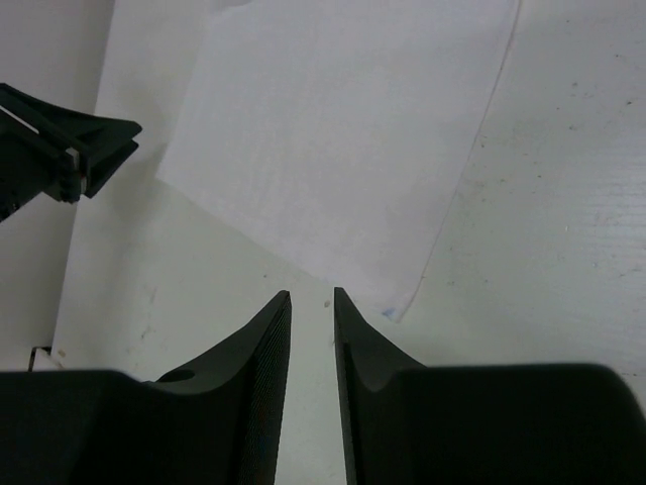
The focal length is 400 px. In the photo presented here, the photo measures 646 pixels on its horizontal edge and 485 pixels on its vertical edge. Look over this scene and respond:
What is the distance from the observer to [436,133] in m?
0.250

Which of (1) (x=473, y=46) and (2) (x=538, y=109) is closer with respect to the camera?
(2) (x=538, y=109)

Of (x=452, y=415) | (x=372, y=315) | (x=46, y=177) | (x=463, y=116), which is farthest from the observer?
(x=46, y=177)

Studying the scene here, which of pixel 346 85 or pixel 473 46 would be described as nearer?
pixel 473 46

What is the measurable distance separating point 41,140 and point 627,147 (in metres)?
0.430

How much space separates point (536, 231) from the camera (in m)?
0.207

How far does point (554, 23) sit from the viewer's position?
213mm

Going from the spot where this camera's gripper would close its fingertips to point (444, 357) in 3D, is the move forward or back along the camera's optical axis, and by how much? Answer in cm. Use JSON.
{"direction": "forward", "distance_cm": 8.1}

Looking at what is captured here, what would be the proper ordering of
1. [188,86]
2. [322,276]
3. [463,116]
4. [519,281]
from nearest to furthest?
[519,281], [463,116], [322,276], [188,86]

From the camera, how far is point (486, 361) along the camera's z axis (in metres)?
0.216

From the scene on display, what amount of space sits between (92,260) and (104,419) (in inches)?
23.81

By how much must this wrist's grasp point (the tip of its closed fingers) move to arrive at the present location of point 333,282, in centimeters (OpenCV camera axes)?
(1.1, 0.7, 13.8)

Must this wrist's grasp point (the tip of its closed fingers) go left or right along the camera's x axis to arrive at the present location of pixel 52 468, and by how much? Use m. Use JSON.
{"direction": "left", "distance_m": 0.018}

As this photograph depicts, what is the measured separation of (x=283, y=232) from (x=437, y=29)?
18.2 centimetres

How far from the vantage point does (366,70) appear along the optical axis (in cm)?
29.0

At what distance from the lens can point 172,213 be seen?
43.8 centimetres

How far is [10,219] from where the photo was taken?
62.2cm

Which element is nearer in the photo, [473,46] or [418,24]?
[473,46]

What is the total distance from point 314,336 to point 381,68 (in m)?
0.200

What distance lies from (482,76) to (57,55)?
700 millimetres

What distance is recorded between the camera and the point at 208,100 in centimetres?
41.8

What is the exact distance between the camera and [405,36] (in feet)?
0.894

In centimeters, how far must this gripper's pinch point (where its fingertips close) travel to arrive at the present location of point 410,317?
11.6

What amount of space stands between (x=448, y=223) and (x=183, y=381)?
0.199 m

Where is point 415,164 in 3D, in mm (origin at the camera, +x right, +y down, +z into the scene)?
(59, -53, 256)

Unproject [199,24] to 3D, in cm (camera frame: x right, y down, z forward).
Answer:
(-14.4, -25.3, 45.1)

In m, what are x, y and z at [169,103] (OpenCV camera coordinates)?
(-0.186, -0.170, 0.472)
